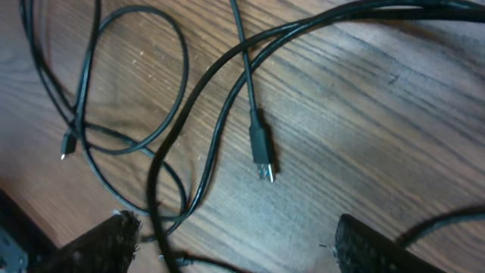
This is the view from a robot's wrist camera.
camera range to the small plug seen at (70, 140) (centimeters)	25.2
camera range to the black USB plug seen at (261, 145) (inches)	6.4
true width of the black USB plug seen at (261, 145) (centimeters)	1.3
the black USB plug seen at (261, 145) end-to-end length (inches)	1.9
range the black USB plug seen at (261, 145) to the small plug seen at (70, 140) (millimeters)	210
